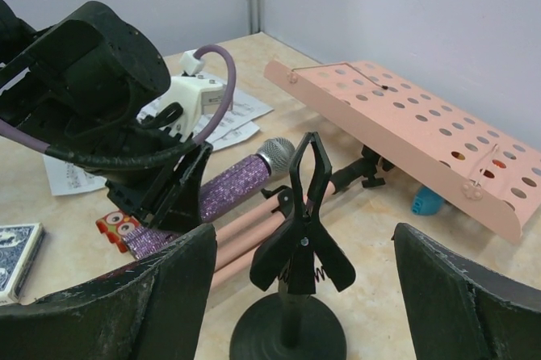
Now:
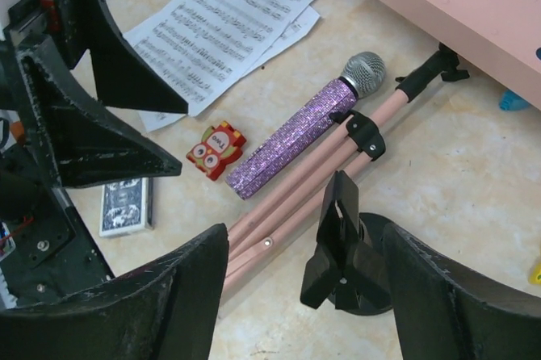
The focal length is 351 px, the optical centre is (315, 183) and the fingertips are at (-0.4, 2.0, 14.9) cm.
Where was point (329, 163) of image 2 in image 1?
[256, 232]
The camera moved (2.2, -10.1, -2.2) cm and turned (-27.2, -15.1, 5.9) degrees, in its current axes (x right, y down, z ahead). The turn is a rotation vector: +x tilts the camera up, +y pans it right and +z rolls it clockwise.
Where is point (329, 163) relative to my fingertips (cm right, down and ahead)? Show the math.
Same point in image 1: (256, 232)
Lens distortion: small
With the camera's turn undone = (256, 232) rotated by (27.2, 15.1, -5.9) degrees = (347, 61)
Parallax in y = 61 − 163 = -102 px
Pixels from centre = 61 − 183 = -122 px
Depth = (focal length × move down − pixels from centre × move ahead) / parallax = (351 × (-10.1) − (-122) × (-2.2)) / (-102) = (-3545.1 − 268.4) / (-102) = -3813.5 / (-102) = 37.4 cm
Right of the camera = (x − centre x) × depth / focal length = (329 − 315) × 37.4 / 351 = 1.5 cm
Down from the camera = (y − centre y) × depth / focal length = (163 − 183) × 37.4 / 351 = -2.1 cm
Offset = (right, down, depth) − fingertips = (1.5, -2.1, 37.4) − (-0.4, 2.0, 14.9) = (1.9, -4.1, 22.5) cm
Between the fingers? no
